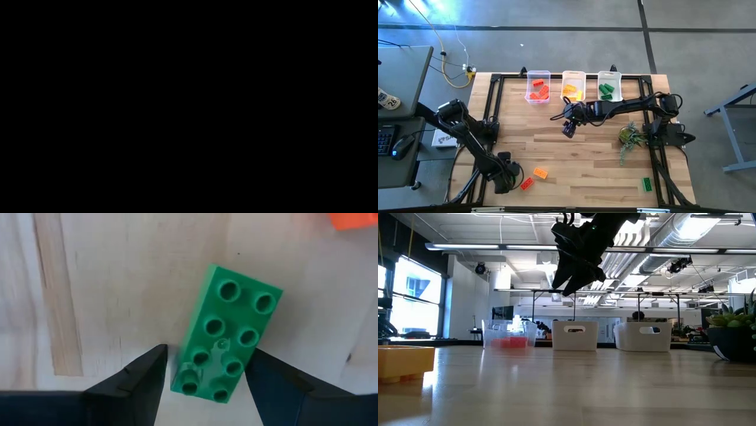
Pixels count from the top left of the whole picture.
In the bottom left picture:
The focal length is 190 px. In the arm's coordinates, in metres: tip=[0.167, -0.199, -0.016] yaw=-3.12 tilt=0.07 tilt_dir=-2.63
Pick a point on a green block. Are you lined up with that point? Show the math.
Green block: at (233, 325)
Going straight down, the gripper lands at: (208, 354)
Error right in the image ≈ 0.007 m
Error up in the image ≈ 0.026 m
Image right, in the arm's axes = (cos(yaw), sin(yaw)) = (cos(-3.12), sin(-3.12)) = (-1.000, -0.022)
Image up, in the arm's axes = (-sin(yaw), cos(yaw)) = (0.022, -1.000)
Move = error right * image right + error up * image up = 0.007 * (-1.000, -0.022) + 0.026 * (0.022, -1.000) = (-0.006, -0.026) m
New position = tip + move = (0.167, -0.199) + (-0.006, -0.026) = (0.161, -0.225) m
Distance to move = sqrt((-0.006)^2 + (-0.026)^2) = 0.027 m
Lined up (within 0.02 m)? 0.027 >= 0.02, so no
